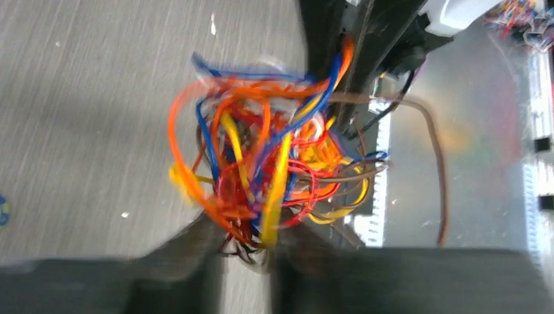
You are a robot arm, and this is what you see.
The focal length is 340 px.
Camera-to-spot at (505, 117) range?
Answer:
Estimated at 659 millimeters.
Let me check the distance from the spot at (412, 169) to the spot at (505, 117).
Answer:
About 287 millimeters, straight-line.
In three-dimensional space, how far apart are the spot at (268, 180) and the spot at (253, 128)?
Answer:
Approximately 18 millimeters.
Any idea how far the spot at (193, 241) is from the spot at (50, 211)?
Answer:
About 262 millimeters apart.
Which of the spot at (412, 169) and the spot at (193, 241) is the camera farther from?
Answer:
The spot at (412, 169) is farther.
Looking at this photo, is the spot at (109, 140) farther from the camera than the spot at (268, 180)? Yes or no?
Answer:
Yes.
